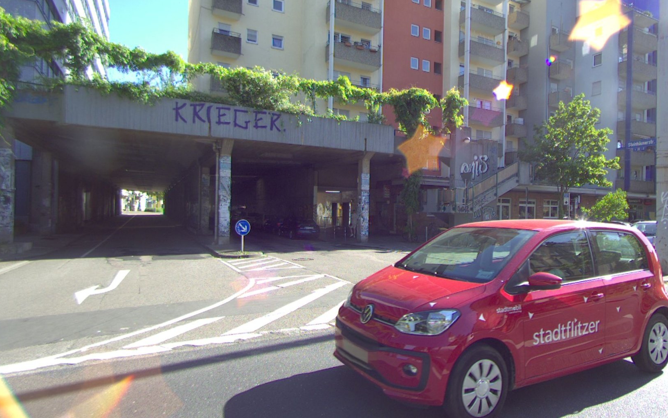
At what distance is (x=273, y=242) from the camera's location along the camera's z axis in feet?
69.8

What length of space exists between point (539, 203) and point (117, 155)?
1305 inches

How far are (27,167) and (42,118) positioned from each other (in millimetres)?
10861

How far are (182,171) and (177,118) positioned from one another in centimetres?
2189

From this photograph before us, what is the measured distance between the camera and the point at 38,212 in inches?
911

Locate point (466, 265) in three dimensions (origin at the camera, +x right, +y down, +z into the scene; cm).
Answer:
(131, 54, 390)

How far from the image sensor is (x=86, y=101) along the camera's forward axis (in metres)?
16.5

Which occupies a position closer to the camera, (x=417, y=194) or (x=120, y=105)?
(x=120, y=105)

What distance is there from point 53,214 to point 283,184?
16.3 m

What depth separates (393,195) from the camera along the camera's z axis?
29309 mm

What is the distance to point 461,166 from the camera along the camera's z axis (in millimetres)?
23955

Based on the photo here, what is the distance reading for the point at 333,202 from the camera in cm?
3961

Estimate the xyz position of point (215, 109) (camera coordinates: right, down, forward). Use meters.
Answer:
(-5.31, -4.29, 18.50)

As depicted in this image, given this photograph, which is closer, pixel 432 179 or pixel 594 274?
pixel 594 274

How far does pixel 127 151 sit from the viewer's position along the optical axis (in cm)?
2646

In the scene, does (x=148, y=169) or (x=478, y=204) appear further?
(x=148, y=169)

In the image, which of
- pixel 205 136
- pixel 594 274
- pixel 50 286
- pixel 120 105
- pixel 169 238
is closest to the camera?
pixel 594 274

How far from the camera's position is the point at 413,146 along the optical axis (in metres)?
23.2

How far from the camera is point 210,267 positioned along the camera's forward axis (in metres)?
12.1

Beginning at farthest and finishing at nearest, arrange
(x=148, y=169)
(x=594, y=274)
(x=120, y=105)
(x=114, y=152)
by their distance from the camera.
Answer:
(x=148, y=169) > (x=114, y=152) > (x=120, y=105) > (x=594, y=274)

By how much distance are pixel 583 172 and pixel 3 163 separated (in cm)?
3127

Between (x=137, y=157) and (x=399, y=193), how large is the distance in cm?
1905

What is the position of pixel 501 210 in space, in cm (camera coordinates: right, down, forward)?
(1372, 9, 3214)
